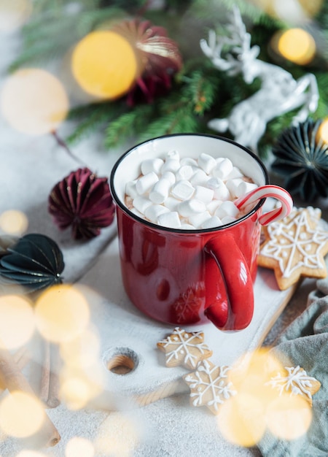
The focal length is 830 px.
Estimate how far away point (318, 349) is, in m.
0.441
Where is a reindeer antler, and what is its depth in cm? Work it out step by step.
Location: (232, 44)
Opposite edges: (220, 69), (240, 12)
Size in pixels = sqrt((240 - 220)^2 + (69 - 12)^2) = 60 px
True size: about 4.1 cm
Depth = focal length * true size / size in pixels = 830 * 4.1 / 60 = 56.7 cm
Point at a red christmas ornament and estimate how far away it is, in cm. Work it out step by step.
Location: (151, 59)
Opposite edges: (145, 20), (152, 101)
Size in pixels = sqrt((152 - 145)^2 + (101 - 20)^2) = 81 px
True size: about 5.9 cm
Depth = focal length * true size / size in pixels = 830 * 5.9 / 81 = 60.5 cm
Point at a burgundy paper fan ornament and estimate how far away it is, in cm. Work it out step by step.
Location: (82, 204)
Opposite edges: (71, 173), (93, 236)
Size in pixels = sqrt((93 - 71)^2 + (236 - 173)^2) = 67 px
True size: about 4.3 cm
Depth = focal length * true size / size in pixels = 830 * 4.3 / 67 = 53.3 cm
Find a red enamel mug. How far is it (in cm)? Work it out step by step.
Location: (194, 253)
Opposite edges: (177, 135), (200, 322)
Size in pixels = sqrt((200 - 177)^2 + (322 - 135)^2) = 188 px
True size: about 10.2 cm
Depth = focal length * true size / size in pixels = 830 * 10.2 / 188 = 45.0 cm
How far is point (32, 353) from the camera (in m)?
0.460
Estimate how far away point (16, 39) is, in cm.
73.4
